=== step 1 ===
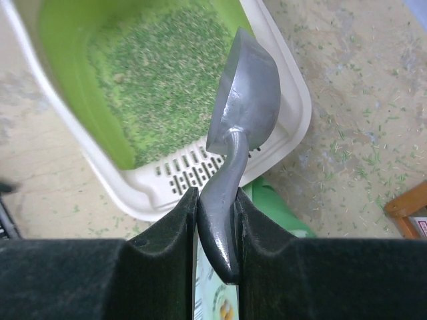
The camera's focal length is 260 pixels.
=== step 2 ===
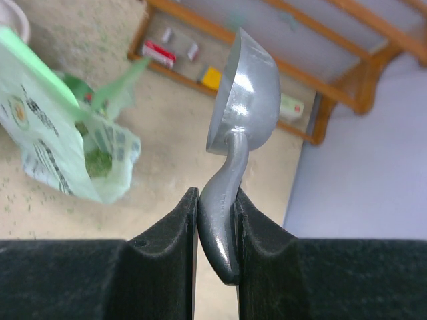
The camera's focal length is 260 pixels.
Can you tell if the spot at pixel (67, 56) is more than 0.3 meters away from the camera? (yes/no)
yes
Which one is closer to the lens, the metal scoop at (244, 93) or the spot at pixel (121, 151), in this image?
the metal scoop at (244, 93)
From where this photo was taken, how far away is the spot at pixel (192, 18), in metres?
0.447 meters
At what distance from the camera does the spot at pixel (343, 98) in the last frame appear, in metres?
0.536 meters
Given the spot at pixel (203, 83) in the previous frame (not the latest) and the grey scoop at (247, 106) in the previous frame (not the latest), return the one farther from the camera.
the spot at pixel (203, 83) in the previous frame (not the latest)
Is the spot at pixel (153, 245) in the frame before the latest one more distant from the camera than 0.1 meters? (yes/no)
no
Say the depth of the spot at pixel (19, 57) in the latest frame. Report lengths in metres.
0.254 meters
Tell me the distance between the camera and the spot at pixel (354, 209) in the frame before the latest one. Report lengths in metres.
0.380 meters
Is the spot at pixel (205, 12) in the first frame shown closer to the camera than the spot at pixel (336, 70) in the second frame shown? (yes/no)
yes
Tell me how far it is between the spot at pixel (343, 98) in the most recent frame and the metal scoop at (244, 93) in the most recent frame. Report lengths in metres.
0.454 meters
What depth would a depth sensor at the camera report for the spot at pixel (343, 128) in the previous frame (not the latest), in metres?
0.383 meters
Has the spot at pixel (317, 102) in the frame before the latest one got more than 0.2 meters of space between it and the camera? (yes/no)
yes
